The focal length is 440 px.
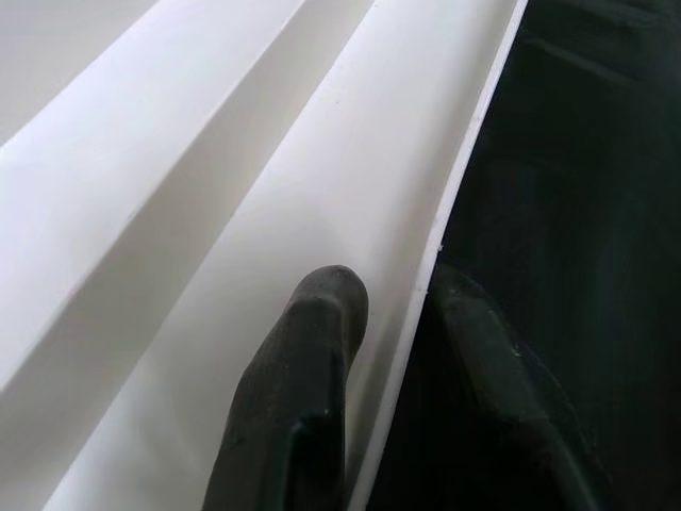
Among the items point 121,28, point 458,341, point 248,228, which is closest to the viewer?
point 458,341

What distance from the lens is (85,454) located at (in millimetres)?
110

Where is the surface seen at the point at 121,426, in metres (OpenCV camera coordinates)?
(-0.059, 0.045, 0.114)

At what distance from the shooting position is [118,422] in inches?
4.50

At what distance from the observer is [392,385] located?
0.08 metres

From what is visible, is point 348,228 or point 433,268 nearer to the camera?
point 433,268

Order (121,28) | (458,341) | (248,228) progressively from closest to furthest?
(458,341) → (248,228) → (121,28)

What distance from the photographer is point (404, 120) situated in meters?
0.16

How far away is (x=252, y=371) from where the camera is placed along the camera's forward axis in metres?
0.07

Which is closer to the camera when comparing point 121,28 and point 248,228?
point 248,228

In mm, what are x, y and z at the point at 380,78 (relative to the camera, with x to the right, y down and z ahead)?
(14, -71, 175)

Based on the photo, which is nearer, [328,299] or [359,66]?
[328,299]

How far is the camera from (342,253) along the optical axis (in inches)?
6.12

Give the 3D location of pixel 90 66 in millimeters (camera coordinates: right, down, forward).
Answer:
(-113, -84, 193)

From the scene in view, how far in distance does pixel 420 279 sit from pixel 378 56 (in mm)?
139

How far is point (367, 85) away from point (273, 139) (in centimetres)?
4.7

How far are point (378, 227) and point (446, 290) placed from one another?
0.249 ft

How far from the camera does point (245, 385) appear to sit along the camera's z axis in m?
0.07

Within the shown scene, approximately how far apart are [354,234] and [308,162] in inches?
1.19

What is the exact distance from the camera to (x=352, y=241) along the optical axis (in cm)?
15.4

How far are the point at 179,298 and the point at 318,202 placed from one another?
0.06 meters

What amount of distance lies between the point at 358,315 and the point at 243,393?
0.085 feet

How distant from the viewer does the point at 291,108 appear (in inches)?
6.10
